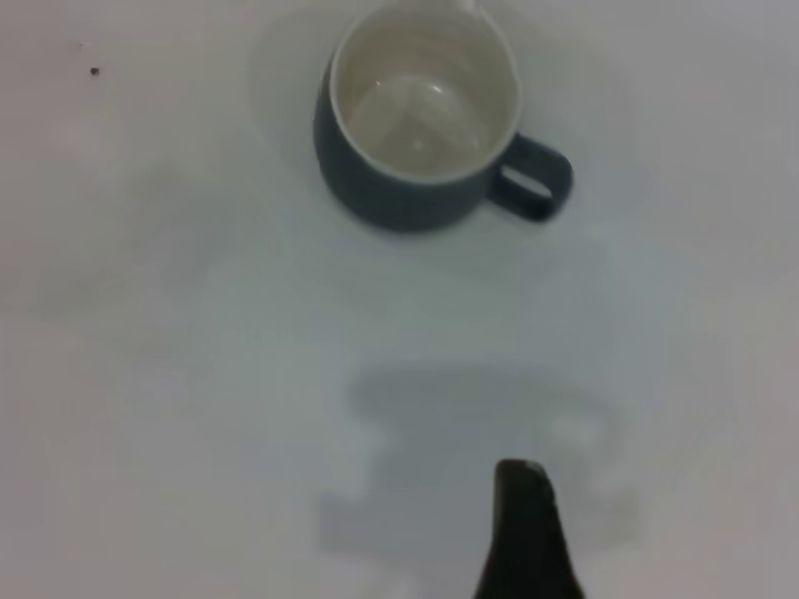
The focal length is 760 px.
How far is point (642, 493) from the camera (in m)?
0.386
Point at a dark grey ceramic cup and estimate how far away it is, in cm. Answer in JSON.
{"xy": [417, 137], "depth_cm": 39.9}
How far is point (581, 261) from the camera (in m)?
0.399
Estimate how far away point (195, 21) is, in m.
0.396
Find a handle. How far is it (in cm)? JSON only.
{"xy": [531, 159], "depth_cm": 40.1}
